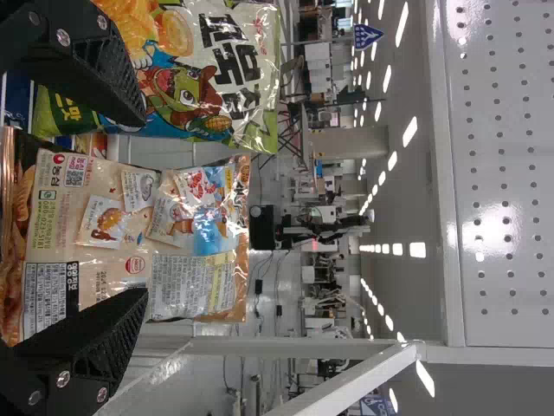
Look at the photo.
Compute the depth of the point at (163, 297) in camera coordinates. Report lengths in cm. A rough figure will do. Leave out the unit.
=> 29
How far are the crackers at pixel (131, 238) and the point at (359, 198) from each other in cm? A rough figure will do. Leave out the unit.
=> 590
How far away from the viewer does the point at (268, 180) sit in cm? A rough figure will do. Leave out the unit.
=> 474
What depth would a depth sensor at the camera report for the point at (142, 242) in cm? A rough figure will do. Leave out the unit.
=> 28
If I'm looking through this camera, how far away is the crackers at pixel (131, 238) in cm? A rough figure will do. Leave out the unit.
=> 28
